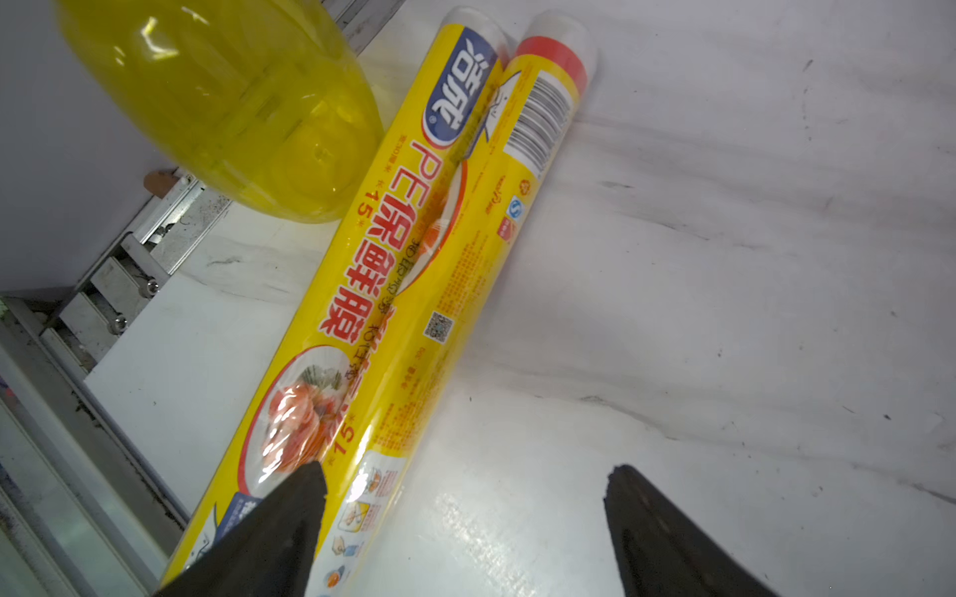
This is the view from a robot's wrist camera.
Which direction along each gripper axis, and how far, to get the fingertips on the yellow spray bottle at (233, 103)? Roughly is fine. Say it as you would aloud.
eighty-four millimetres left, ninety-one millimetres up, seventy-one millimetres forward

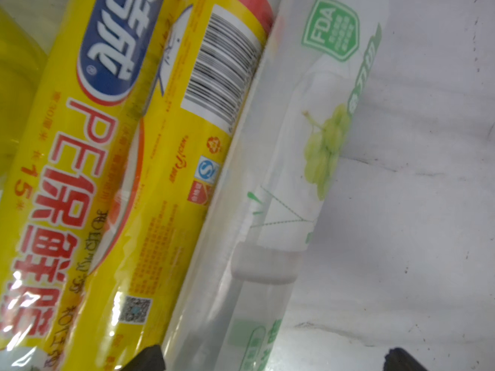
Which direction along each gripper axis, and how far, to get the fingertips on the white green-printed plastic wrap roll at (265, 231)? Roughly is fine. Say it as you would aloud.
five millimetres left, forty-one millimetres up, twenty-one millimetres forward

